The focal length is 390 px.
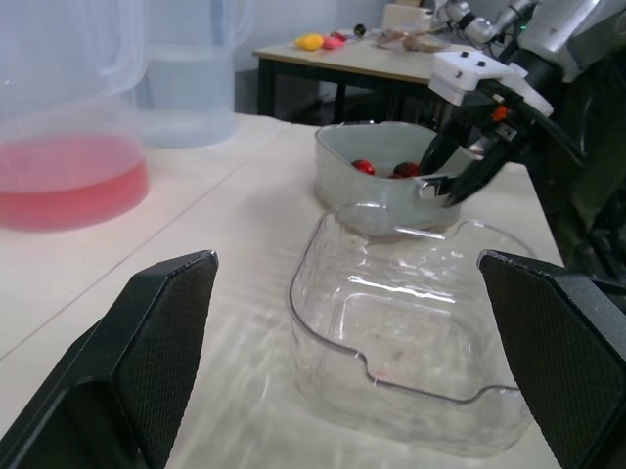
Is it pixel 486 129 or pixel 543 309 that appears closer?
pixel 543 309

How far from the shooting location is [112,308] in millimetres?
66

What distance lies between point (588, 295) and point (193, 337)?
0.077 meters

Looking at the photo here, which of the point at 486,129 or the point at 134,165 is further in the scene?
the point at 134,165

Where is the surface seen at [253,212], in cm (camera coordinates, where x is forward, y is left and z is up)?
(43.2, 6.7, 2.6)

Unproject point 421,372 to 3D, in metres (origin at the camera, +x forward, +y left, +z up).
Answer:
(0.266, -0.074, -0.095)

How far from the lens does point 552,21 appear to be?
30.5 centimetres

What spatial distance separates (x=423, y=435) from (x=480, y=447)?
0.034 metres

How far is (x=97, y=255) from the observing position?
0.347 metres

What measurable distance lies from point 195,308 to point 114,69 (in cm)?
34.3

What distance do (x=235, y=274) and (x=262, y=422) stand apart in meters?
0.141

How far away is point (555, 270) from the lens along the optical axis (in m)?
0.078

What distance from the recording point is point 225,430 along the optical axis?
0.220 m

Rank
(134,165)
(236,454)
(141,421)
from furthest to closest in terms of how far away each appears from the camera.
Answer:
(134,165) → (236,454) → (141,421)

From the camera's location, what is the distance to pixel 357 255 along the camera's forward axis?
1.194 ft

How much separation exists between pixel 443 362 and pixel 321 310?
3.85 inches

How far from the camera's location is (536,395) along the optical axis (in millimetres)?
75

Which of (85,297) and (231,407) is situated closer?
(231,407)

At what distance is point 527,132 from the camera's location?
0.306 metres

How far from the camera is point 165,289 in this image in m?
0.071

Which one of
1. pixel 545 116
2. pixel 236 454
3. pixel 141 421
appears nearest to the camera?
pixel 141 421

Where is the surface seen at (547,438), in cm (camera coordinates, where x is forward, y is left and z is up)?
(7.1, -4.4, -3.8)

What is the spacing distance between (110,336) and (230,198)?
405 millimetres
